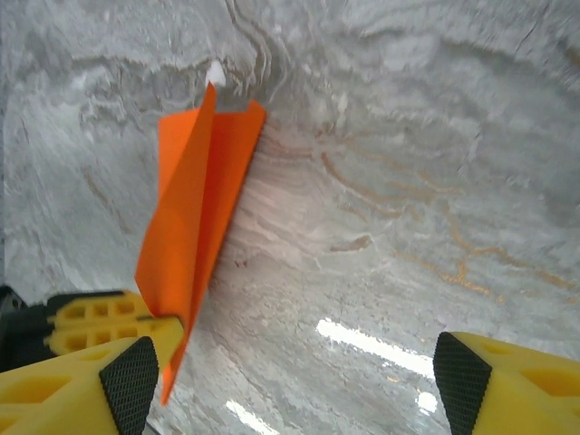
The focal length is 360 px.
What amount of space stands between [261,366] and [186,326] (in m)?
0.053

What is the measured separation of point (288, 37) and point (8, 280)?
0.638 metres

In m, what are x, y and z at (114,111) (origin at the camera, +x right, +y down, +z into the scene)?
(-0.165, -0.100, 0.328)

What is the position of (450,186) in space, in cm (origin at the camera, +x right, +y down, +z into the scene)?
(6.7, -1.3, 14.8)

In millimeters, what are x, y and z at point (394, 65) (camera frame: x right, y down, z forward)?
(47, -69, 160)

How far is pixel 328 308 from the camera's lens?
189 mm

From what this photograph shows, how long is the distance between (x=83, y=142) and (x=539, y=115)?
400 mm

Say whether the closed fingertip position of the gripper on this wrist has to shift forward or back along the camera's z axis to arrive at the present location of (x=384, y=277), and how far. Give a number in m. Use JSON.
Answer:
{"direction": "forward", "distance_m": 0.075}

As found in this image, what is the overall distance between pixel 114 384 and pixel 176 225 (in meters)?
0.117

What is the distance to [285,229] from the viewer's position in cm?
20.5

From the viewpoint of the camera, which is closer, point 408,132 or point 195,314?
point 408,132

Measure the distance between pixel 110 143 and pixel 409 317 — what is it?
30.9 cm

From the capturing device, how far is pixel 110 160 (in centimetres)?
33.8

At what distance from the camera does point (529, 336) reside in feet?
0.434

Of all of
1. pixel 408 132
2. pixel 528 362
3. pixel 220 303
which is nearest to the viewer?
pixel 528 362

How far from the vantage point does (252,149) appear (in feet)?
0.707

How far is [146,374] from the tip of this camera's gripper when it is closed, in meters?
0.038

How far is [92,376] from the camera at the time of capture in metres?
0.070

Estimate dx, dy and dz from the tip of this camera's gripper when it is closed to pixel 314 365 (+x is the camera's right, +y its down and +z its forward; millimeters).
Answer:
(12, 47, 103)

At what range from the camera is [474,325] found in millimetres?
144

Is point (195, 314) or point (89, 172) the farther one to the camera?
point (89, 172)

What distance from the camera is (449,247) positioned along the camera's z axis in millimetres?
149

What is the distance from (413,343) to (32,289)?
552 millimetres

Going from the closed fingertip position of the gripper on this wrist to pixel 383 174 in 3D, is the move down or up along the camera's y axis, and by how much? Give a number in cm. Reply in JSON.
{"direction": "up", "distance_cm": 5.6}

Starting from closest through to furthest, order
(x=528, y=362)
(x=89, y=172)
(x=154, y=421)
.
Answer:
1. (x=528, y=362)
2. (x=154, y=421)
3. (x=89, y=172)

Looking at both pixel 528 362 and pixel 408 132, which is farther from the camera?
pixel 408 132

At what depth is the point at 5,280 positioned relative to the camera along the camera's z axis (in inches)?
23.15
